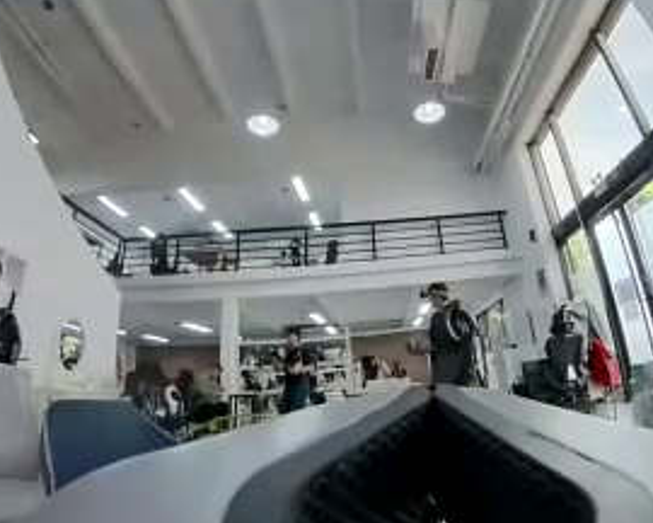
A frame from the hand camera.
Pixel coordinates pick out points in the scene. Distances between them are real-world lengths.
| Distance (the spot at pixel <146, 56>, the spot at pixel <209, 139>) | 1.6 m |
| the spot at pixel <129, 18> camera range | 3.8 m |
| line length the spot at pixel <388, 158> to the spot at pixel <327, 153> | 1.0 m |
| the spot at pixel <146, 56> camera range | 4.4 m |
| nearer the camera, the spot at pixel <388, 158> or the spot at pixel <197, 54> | the spot at pixel <197, 54> |
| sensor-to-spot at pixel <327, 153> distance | 5.7 m |
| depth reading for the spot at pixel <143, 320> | 6.1 m |
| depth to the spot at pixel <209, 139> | 5.8 m |
